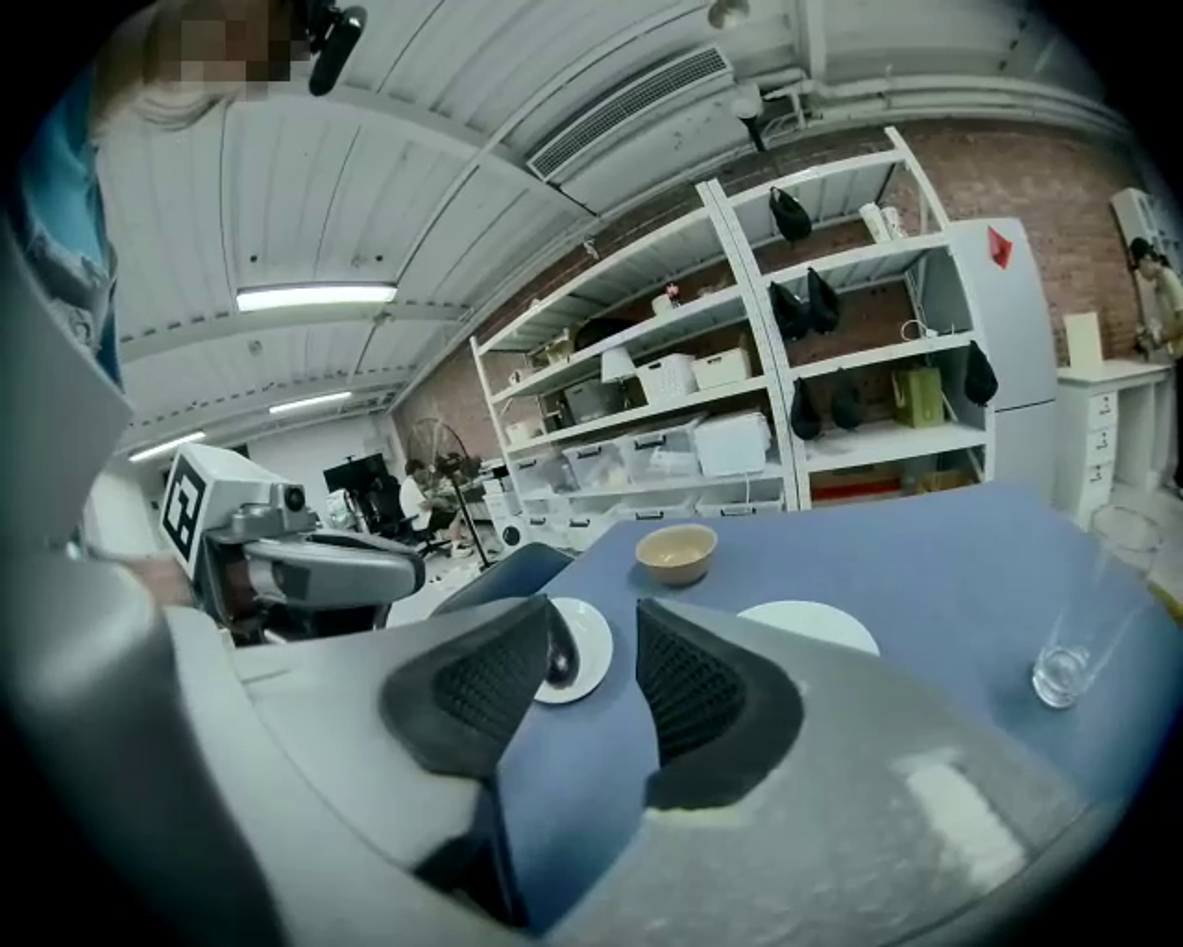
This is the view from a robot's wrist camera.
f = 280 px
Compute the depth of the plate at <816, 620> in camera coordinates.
21.2 centimetres
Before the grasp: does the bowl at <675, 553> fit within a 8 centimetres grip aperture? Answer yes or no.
No
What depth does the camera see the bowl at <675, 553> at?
42.6 centimetres
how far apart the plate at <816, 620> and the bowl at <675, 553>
23.2 centimetres
